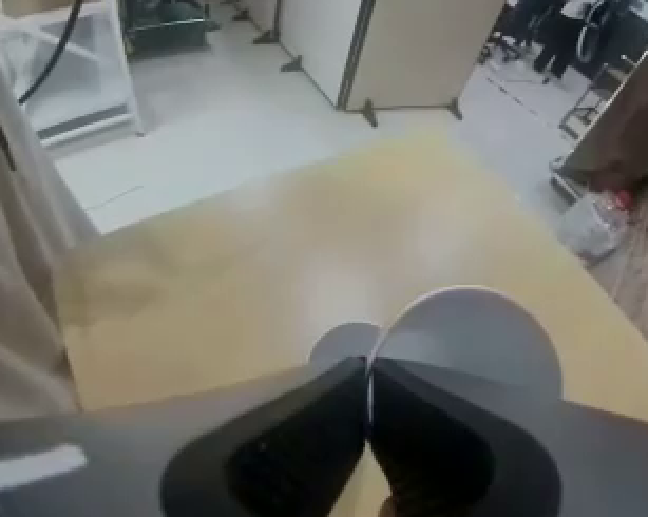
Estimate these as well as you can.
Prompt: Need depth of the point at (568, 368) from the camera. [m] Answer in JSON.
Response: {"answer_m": 0.322}

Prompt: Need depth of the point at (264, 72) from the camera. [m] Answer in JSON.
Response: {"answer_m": 1.807}

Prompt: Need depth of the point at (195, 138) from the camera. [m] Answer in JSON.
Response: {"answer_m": 1.437}

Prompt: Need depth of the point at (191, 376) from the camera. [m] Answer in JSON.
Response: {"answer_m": 0.275}

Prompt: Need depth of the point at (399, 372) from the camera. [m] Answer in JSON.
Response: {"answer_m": 0.101}

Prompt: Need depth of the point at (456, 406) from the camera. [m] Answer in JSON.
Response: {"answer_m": 0.076}

